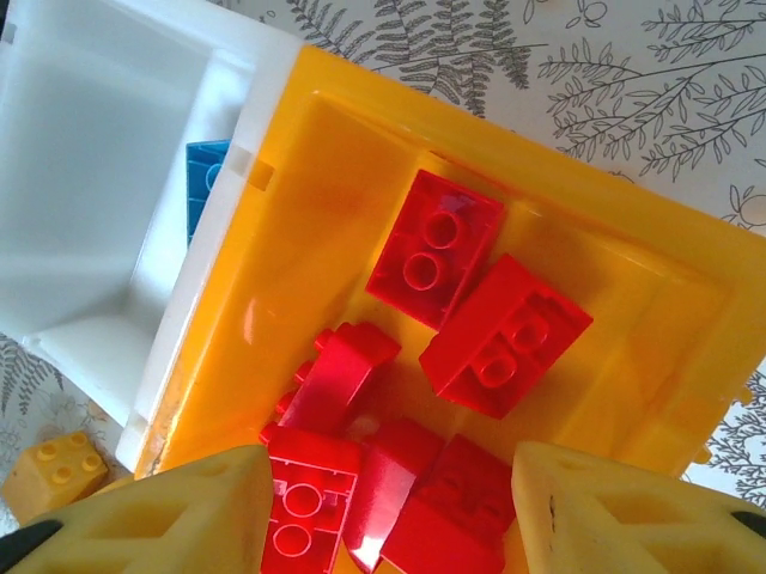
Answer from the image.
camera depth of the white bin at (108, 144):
7.8 inches.
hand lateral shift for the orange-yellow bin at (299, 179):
Left by 1.0 inches.
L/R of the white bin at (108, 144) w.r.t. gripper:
Left.
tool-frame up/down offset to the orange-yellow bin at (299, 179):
Up by 1.7 inches.
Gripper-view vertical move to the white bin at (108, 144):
Up.
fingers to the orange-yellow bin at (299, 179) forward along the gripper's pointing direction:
2.3 inches.
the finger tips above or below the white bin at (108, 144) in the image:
Below.
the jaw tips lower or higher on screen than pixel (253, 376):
Lower.
